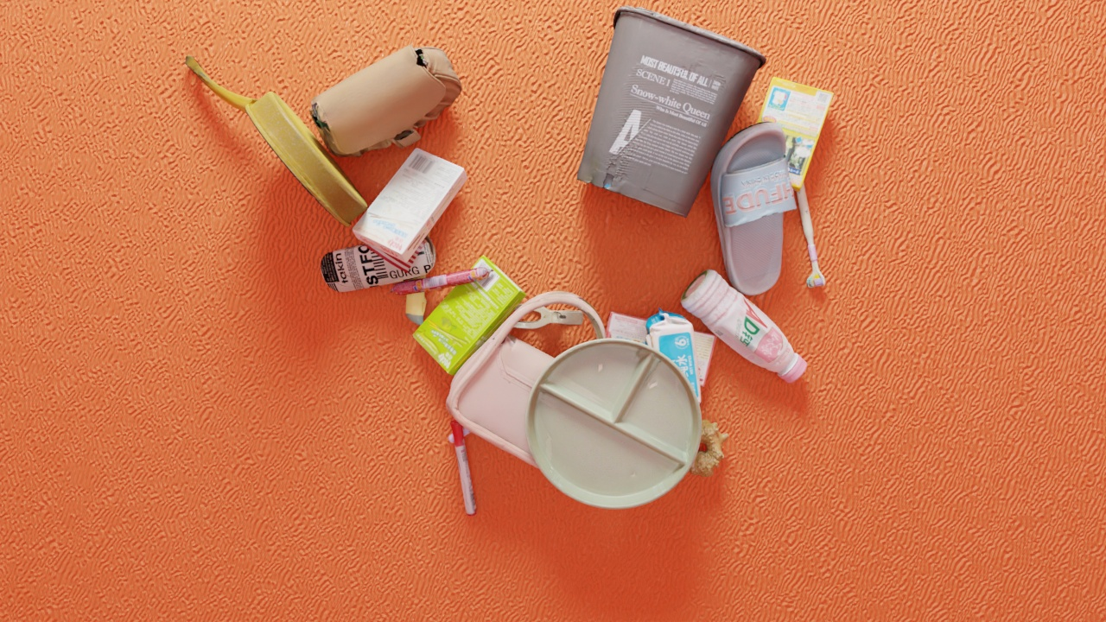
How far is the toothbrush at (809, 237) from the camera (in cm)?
113.0
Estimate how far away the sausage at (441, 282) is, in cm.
111.7
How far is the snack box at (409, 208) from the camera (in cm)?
109.0
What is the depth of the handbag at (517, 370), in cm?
109.3
